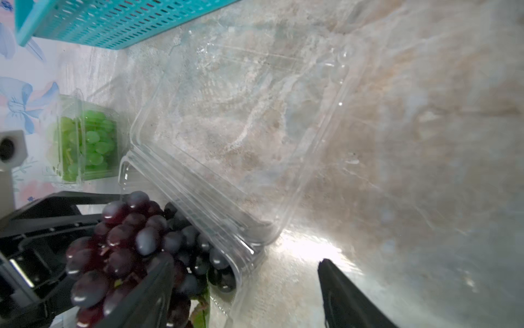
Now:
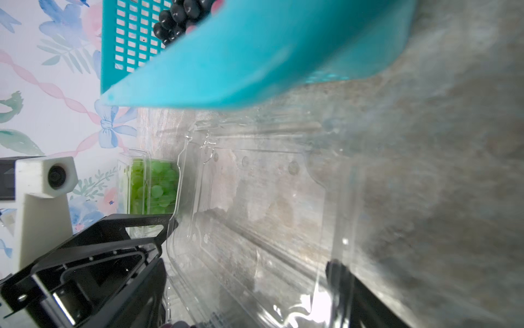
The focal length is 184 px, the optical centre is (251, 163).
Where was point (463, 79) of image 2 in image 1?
out of view
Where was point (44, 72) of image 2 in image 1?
out of view
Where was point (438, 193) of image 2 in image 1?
[290, 35]
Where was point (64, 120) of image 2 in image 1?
out of view
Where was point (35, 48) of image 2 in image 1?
out of view
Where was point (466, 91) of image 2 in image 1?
out of view
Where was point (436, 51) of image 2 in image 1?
out of view
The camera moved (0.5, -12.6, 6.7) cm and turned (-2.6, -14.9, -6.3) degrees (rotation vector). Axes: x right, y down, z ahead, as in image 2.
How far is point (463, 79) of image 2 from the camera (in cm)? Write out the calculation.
In image 1: out of view, so can't triangulate
Depth by eye ≈ 8.0 cm
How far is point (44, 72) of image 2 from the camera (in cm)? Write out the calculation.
In image 1: out of view, so can't triangulate
Depth by eye ≈ 50.3 cm
